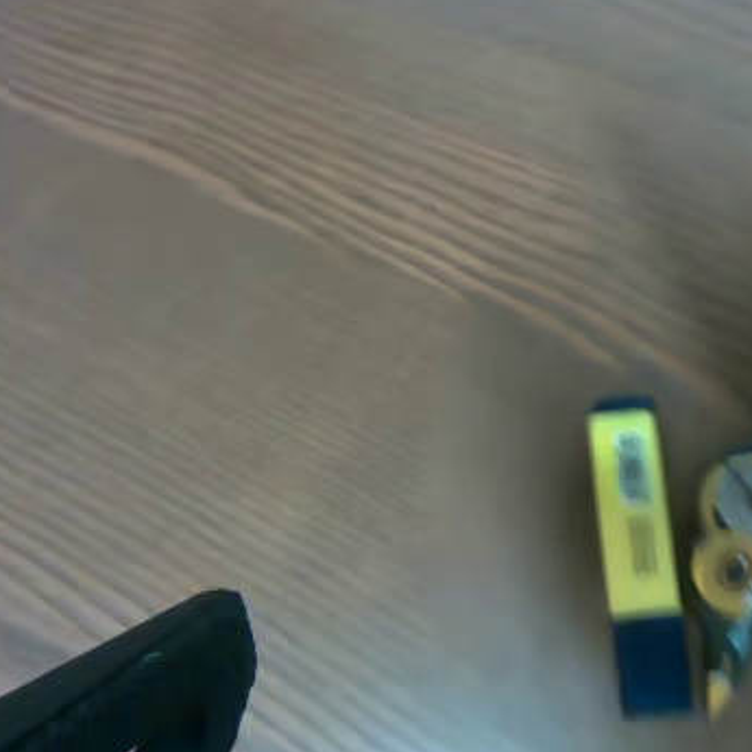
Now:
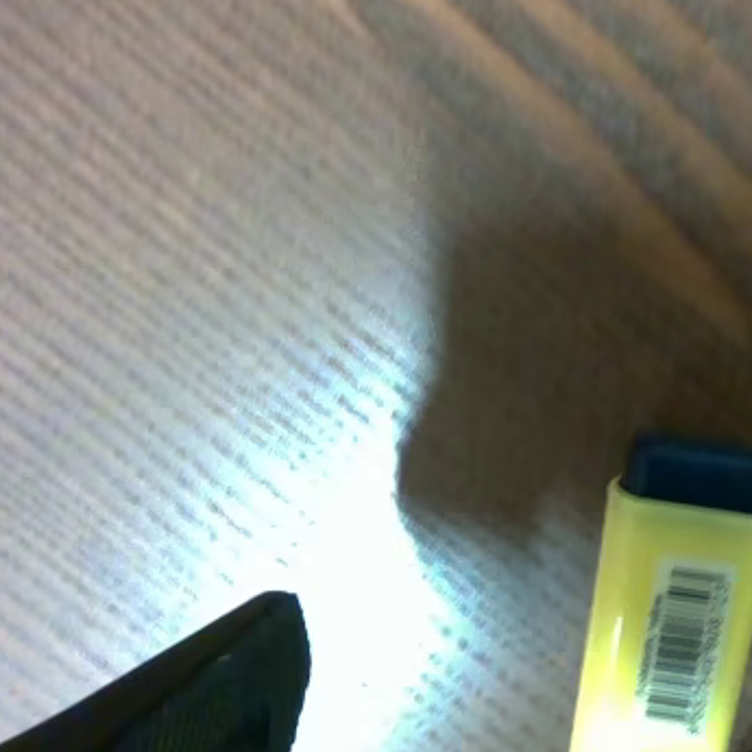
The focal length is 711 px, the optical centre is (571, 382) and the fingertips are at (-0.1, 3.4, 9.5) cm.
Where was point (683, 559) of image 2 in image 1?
[621, 430]
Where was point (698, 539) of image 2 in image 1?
[624, 423]
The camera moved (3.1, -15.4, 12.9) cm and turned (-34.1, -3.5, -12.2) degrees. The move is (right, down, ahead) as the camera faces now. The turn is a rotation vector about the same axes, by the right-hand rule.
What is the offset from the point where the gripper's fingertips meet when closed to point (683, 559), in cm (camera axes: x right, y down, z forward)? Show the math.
Same point in image 1: (621, 430)
Lens distortion: small
Without the rotation = (621, 430) rotated by (34.1, 3.5, 12.2) degrees = (715, -12)
Parallax in y = -12 - 559 = -571 px
Pixels from centre = -12 - 382 = -394 px
Depth = (focal length × move down - pixels from centre × move ahead) / parallax = (711 × (-15.4) - (-394) × 12.9) / (-571) = (-10949.4 - (-5082.6)) / (-571) = -5866.8 / (-571) = 10.3 cm
Right of the camera = (x - centre x) × depth / focal length = (683 - 571) × 10.3 / 711 = 1.6 cm
Down from the camera = (y - centre y) × depth / focal length = (559 - 382) × 10.3 / 711 = 2.6 cm
From the fingertips = (right, down, depth) - fingertips = (1.6, 2.6, 10.3) - (-0.1, 3.4, 9.5) = (1.7, -0.8, 0.8) cm
Between the fingers? maybe
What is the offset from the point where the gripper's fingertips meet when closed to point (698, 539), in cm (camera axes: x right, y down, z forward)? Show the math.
Same point in image 1: (624, 423)
Lens distortion: small
Without the rotation = (624, 423) rotated by (34.1, 3.5, 12.2) degrees = (720, -21)
Parallax in y = -21 - 539 = -560 px
Pixels from centre = -21 - 382 = -403 px
Depth = (focal length × move down - pixels from centre × move ahead) / parallax = (711 × (-15.4) - (-403) × 12.9) / (-560) = (-10949.4 - (-5198.7)) / (-560) = -5750.7 / (-560) = 10.3 cm
Right of the camera = (x - centre x) × depth / focal length = (698 - 571) × 10.3 / 711 = 1.8 cm
Down from the camera = (y - centre y) × depth / focal length = (539 - 382) × 10.3 / 711 = 2.3 cm
From the fingertips = (right, down, depth) - fingertips = (1.8, 2.3, 10.3) - (-0.1, 3.4, 9.5) = (1.9, -1.1, 0.8) cm
Between the fingers? maybe
